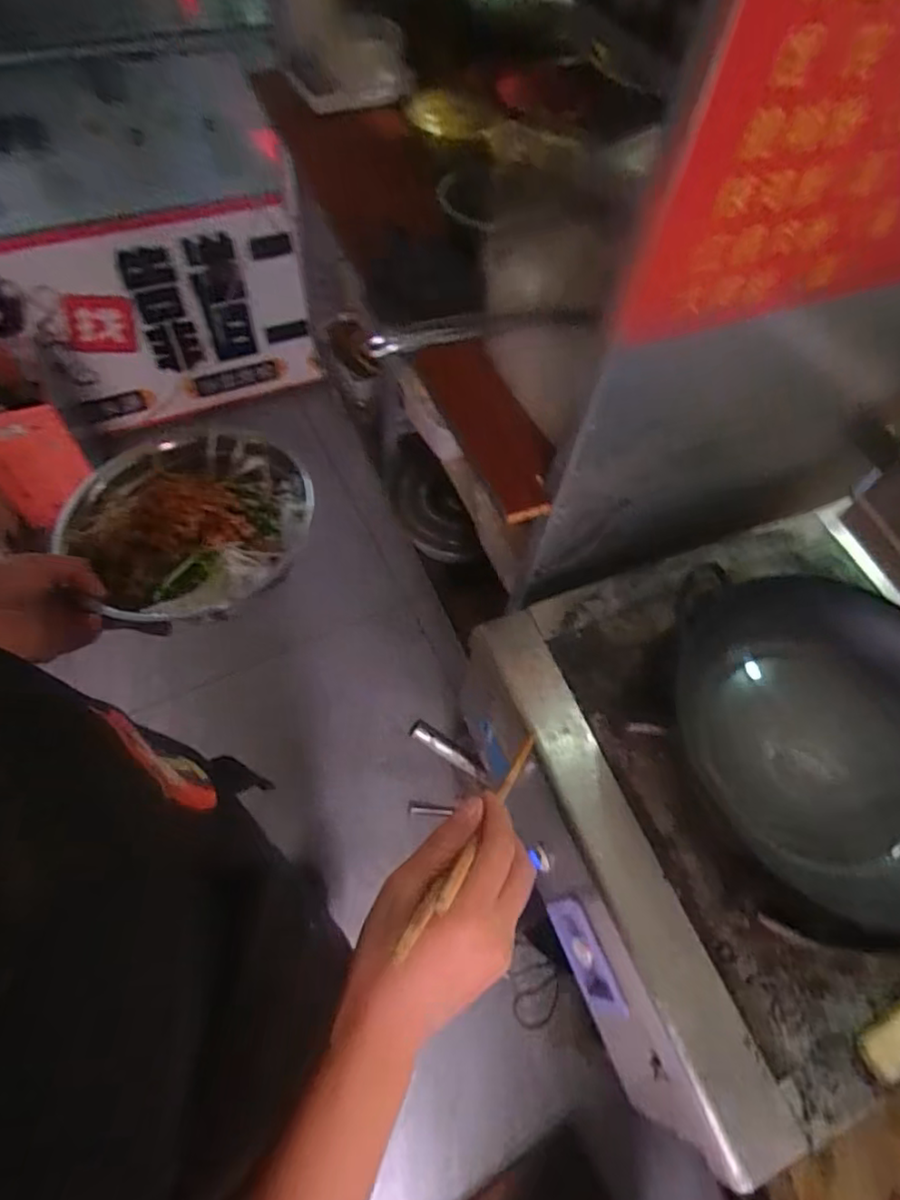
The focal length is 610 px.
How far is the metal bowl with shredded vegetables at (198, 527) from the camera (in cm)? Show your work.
Edges: (53, 527), (310, 527)
True size: about 21.7 cm
Size in the image = 310 - 53 = 257 px
Depth = focal length * true size / size in the image = 610 * 21.7 / 257 = 51.5 cm
